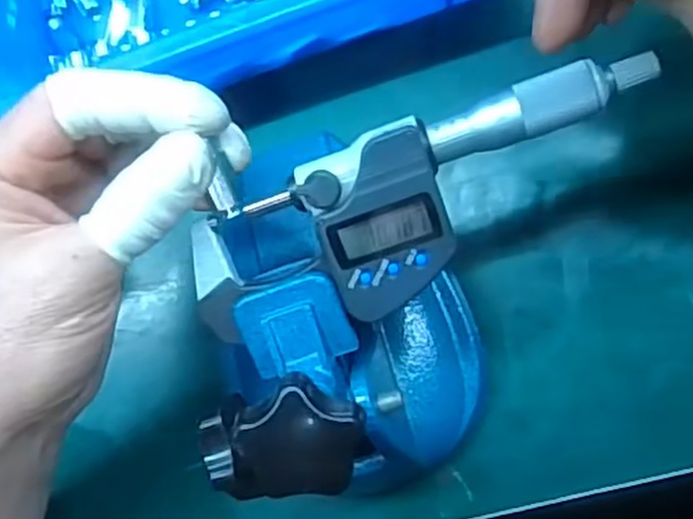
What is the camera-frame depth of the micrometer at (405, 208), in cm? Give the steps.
Edges: (193, 225), (649, 79)
True size across the view ≈ 15.2 cm
Apparent size = √((649 − 193)² + (225 − 79)²) = 479 px
Focal length ≈ 750 px
Distance = focal length × true size ÷ apparent size = 750 × 15.2 ÷ 479 = 23.8 cm
